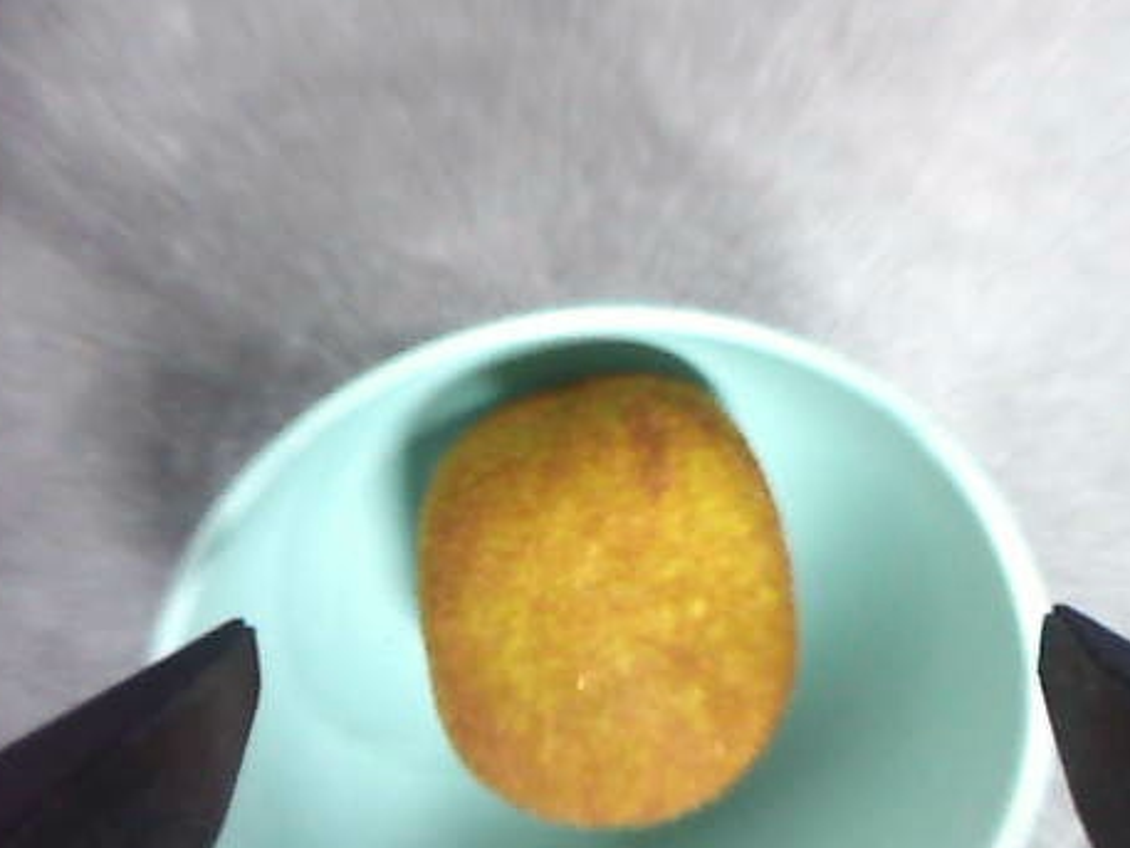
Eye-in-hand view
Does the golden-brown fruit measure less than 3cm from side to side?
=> no
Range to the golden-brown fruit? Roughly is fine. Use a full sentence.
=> The golden-brown fruit has a depth from the camera of 16cm.
